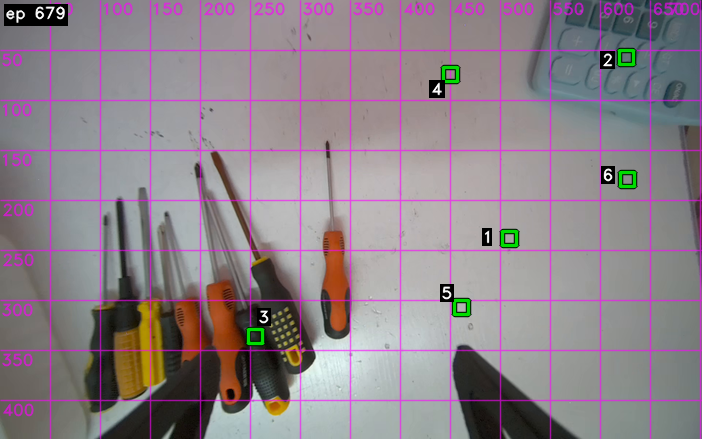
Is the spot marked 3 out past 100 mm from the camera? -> Yes.
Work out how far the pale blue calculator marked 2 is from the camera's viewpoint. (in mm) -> 190 mm.
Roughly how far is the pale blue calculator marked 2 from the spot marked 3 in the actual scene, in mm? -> 356 mm.
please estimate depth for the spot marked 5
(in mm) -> 222 mm.
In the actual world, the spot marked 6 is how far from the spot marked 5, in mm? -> 179 mm.
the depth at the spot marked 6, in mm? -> 217 mm.
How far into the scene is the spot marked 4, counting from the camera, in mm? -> 211 mm.
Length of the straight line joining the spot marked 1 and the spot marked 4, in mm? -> 144 mm.
